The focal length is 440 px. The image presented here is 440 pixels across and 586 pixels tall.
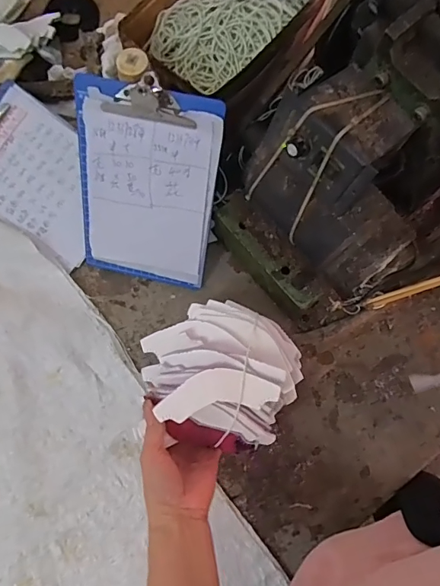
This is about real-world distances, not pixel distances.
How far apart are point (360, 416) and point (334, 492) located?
8.9 cm

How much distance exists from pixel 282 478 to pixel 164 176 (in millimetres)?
357

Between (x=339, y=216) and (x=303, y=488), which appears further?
(x=303, y=488)

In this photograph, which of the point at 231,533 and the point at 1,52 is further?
the point at 1,52

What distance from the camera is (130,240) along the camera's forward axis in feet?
1.684

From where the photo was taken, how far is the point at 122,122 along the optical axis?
43.1cm

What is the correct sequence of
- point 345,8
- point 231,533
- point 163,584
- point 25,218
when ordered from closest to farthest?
1. point 163,584
2. point 345,8
3. point 231,533
4. point 25,218

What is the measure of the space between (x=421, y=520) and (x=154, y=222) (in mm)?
384

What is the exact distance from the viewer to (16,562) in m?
0.470

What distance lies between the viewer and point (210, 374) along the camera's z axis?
1.352 ft

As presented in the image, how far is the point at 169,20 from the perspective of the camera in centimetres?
50.1

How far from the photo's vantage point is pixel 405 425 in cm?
50.6

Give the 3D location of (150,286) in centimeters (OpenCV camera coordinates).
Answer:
(-8.7, -0.8, 54.4)

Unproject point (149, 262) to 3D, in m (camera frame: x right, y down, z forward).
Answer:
(-0.086, -0.037, 0.530)

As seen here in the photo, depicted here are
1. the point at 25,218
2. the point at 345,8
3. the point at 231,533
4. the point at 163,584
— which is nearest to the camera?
the point at 163,584

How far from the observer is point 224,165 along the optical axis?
0.537m

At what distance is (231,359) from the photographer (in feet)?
1.380

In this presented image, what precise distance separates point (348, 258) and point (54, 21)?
0.549m

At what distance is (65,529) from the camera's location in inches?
18.78

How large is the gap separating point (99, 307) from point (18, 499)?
23.0 centimetres

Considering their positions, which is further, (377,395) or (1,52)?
(1,52)

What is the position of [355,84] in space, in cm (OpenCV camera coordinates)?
(11.5, -17.8, 37.2)

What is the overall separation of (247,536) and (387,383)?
0.234 metres
